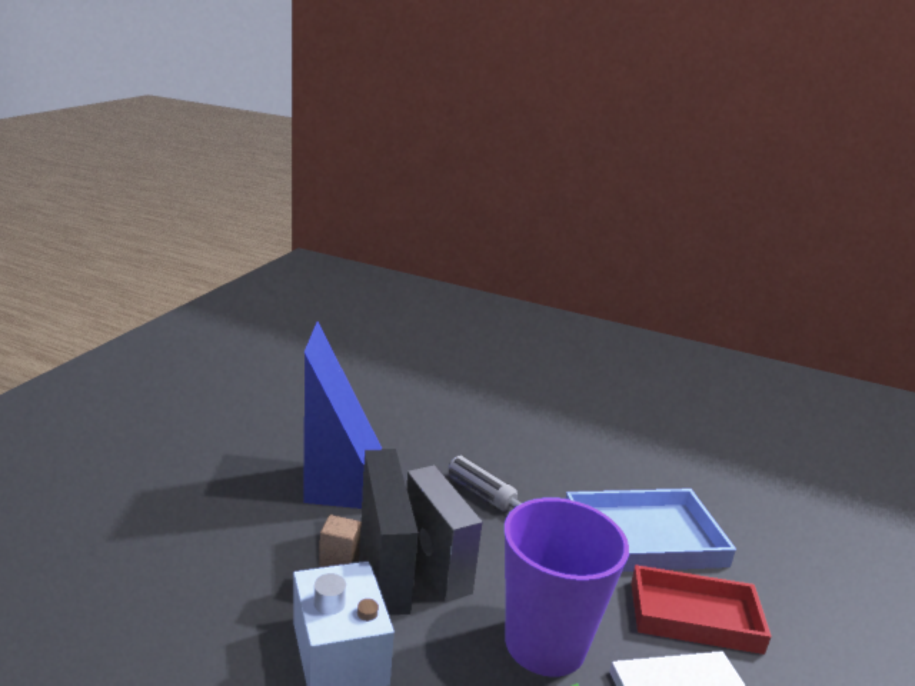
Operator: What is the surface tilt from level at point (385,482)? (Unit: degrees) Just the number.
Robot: 0
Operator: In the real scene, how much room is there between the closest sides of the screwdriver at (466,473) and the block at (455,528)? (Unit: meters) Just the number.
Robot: 0.06
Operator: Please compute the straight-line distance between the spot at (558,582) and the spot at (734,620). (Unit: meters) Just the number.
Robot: 0.18
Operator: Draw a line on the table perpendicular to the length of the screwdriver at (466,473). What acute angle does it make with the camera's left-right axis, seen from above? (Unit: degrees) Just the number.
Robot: 49
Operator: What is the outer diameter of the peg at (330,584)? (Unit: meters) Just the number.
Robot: 0.02
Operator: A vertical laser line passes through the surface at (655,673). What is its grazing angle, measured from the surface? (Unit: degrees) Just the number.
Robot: 90
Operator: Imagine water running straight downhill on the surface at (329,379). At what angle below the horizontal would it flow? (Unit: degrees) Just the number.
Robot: 64
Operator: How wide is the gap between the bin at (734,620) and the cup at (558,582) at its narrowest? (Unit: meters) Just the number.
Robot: 0.04
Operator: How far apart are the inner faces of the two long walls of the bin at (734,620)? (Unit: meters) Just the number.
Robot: 0.04
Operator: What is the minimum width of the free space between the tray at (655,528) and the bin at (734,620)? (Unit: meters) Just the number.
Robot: 0.01
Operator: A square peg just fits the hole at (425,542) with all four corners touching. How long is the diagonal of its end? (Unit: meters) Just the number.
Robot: 0.02
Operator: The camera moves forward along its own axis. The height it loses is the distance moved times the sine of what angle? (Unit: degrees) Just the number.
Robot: 26
